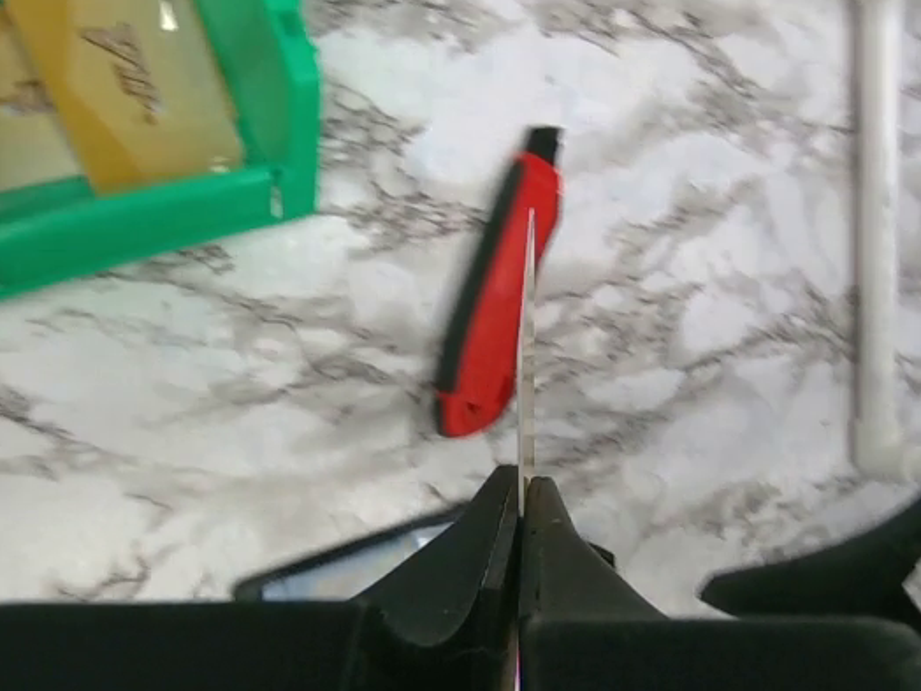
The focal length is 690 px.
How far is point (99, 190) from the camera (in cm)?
24.2
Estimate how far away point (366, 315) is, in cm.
31.5
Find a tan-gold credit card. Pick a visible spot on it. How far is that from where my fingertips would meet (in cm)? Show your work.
Where the fingertips would meet: at (520, 492), depth ≈ 14.9 cm
Tan-gold credit card: at (116, 44), depth ≈ 23.4 cm
Ahead = object depth − fingertip depth = 23.4 − 14.9 = 8.5 cm
Right of the fingertips ≈ -14.3 cm
Down from the fingertips ≈ -14.3 cm
Straight-line distance = √(ahead² + right² + down²) = √(8.5² + (-14.3)² + (-14.3)²) = 21.9 cm
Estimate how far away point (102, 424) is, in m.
0.27
